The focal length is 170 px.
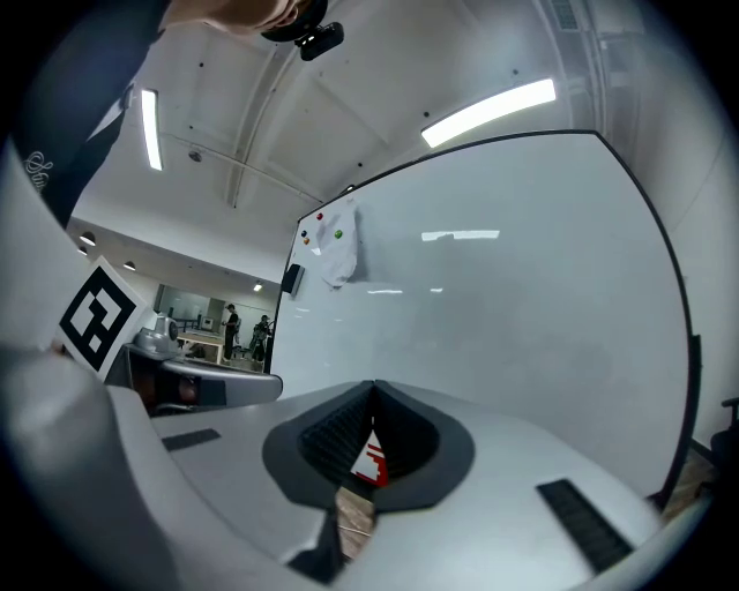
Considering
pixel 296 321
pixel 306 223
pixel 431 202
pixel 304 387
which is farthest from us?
pixel 306 223

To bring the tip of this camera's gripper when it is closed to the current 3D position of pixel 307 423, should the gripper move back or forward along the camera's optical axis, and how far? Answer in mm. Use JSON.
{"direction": "back", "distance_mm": 51}

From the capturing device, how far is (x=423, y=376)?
1.016 feet

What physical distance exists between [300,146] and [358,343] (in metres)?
2.68

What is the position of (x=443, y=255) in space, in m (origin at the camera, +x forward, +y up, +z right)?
(0.354, 0.083, 0.155)

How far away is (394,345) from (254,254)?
12.017ft

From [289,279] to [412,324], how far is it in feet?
1.60

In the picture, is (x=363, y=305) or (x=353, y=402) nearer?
(x=353, y=402)

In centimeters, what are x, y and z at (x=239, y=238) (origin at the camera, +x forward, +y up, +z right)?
(281.2, 108.5, -255.0)

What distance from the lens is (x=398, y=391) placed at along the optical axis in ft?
0.30

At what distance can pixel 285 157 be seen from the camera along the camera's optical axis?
77.02 inches

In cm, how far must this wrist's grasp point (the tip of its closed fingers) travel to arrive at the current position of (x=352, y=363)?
32.4

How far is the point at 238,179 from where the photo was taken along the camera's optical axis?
7.116 ft

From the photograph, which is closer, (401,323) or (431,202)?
(401,323)

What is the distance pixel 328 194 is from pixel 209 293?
4.35m

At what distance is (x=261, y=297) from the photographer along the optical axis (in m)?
4.91

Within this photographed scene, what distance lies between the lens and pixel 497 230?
0.30 metres

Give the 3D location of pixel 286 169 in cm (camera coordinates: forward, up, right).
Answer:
(214.8, 189.5, -128.0)

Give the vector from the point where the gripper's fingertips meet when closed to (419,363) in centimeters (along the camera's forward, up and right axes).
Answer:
(21.5, -8.1, 10.0)

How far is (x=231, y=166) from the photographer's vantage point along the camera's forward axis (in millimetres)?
1915

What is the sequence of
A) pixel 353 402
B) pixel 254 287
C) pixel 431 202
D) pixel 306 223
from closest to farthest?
pixel 353 402, pixel 431 202, pixel 306 223, pixel 254 287

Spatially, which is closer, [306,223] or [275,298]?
[306,223]

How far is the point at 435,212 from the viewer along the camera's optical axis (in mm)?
391

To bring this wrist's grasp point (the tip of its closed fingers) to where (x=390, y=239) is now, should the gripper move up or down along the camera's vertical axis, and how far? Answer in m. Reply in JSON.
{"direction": "up", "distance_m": 0.198}

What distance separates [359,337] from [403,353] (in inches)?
4.71

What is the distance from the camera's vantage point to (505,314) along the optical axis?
0.853 feet

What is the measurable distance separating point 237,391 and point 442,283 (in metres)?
0.35
